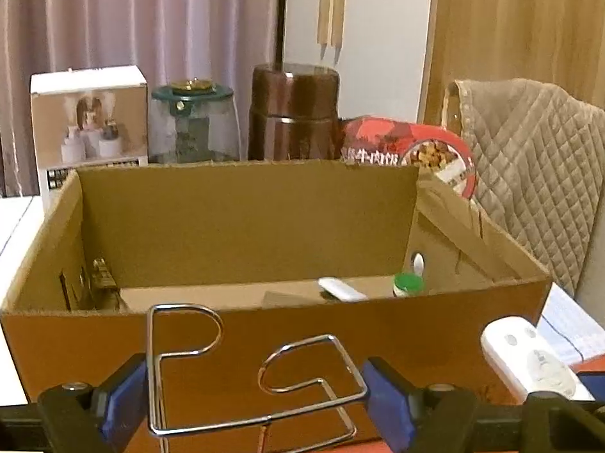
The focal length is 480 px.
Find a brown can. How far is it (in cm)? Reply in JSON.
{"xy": [295, 121], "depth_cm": 54.8}
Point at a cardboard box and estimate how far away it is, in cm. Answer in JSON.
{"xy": [88, 116], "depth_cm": 49.4}
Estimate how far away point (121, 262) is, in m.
0.450
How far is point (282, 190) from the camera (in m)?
0.444
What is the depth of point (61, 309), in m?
0.321
